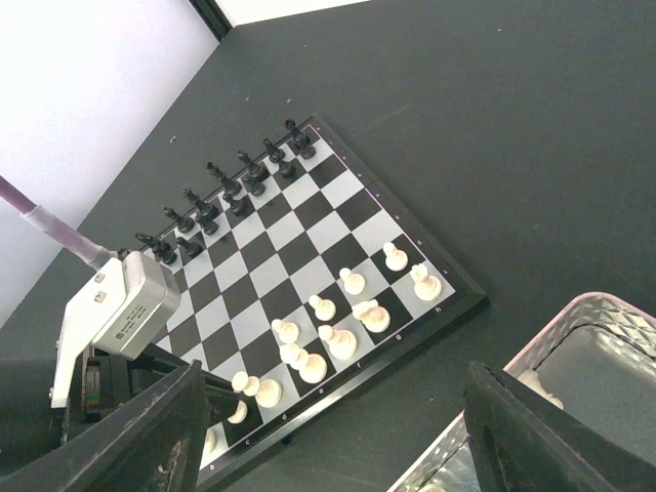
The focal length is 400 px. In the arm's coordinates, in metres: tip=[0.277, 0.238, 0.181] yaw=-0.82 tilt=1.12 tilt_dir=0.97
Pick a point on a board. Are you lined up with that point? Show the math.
Board: pixel (324, 219)
Spot straight below the gripper: (463, 468)
Offset right in the image ~ -0.080 m
Offset up in the image ~ 0.193 m
Image right, in the arm's axes = (cos(yaw), sin(yaw)) = (cos(-0.82), sin(-0.82)) = (0.682, -0.731)
Image up, in the arm's axes = (-sin(yaw), cos(yaw)) = (0.731, 0.682)
Move = offset right * image right + offset up * image up = -0.080 * (0.682, -0.731) + 0.193 * (0.731, 0.682) = (0.087, 0.190) m
Goal = tip + move = (0.277, 0.238) + (0.087, 0.190) = (0.364, 0.428) m
Distance to move = sqrt(0.087**2 + 0.190**2) = 0.209 m
Lined up (within 0.02 m)? 0.209 >= 0.02, so no
